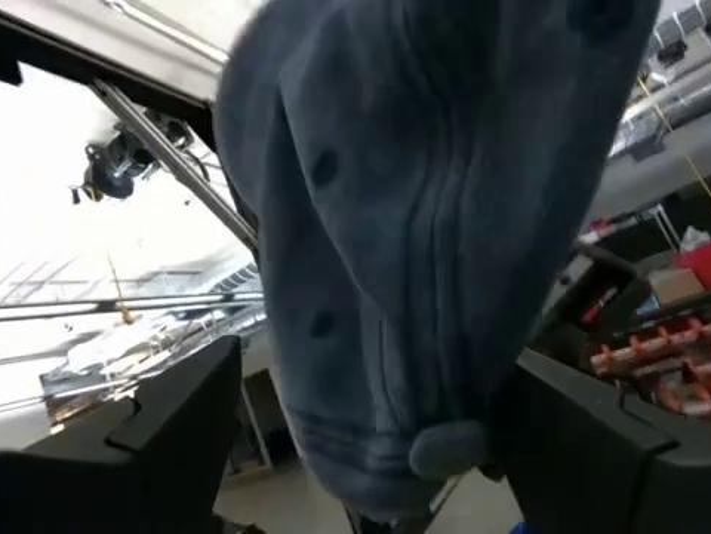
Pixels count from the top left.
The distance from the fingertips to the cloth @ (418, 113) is 5.6 cm.
